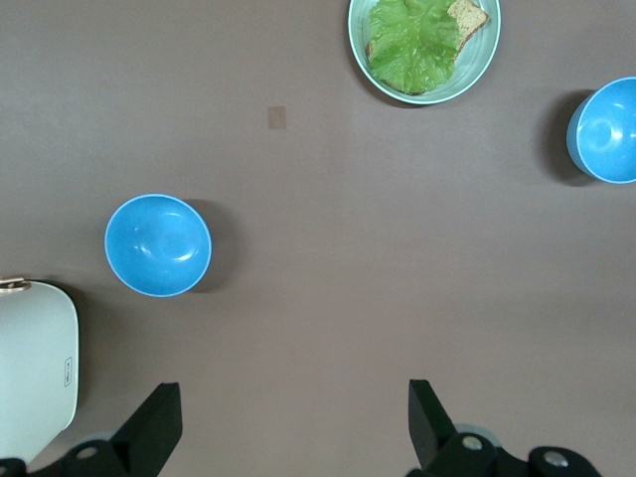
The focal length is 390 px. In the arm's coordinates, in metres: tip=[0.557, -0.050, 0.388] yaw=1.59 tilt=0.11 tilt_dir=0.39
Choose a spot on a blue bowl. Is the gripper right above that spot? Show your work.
Blue bowl: pixel (157, 240)
Going straight down, the gripper lands at: (303, 235)
Offset right in the picture ≈ -0.203 m
Offset up in the picture ≈ 0.000 m
Picture right, in the arm's axes = (cos(yaw), sin(yaw)) = (cos(1.59), sin(1.59)) = (-0.019, 1.000)
Picture up, in the arm's axes = (-sin(yaw), cos(yaw)) = (-1.000, -0.019)
Move = offset right × picture right + offset up × picture up = -0.203 × (-0.019, 1.000) + 0.000 × (-1.000, -0.019) = (0.004, -0.203) m
Goal = tip + move = (0.557, -0.050) + (0.004, -0.203) = (0.561, -0.253) m
Distance to move = √(0.004² + (-0.203)²) = 0.203 m
Lined up (within 0.02 m)? 0.203 ≥ 0.02, so no
